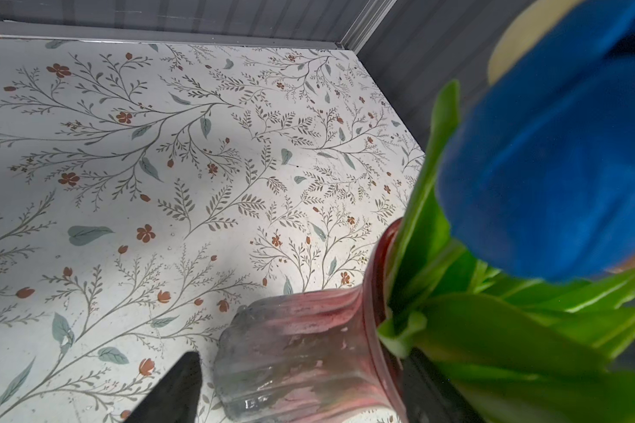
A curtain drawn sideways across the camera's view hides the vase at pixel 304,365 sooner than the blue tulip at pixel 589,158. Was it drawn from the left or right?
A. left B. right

A

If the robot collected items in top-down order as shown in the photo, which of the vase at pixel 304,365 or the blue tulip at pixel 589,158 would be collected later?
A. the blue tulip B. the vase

B

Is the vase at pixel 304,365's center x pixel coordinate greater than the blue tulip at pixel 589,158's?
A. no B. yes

A

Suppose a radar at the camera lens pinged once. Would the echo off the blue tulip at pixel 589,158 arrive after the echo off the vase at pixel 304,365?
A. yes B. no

B

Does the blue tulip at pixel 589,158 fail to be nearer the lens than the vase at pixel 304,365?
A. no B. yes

A

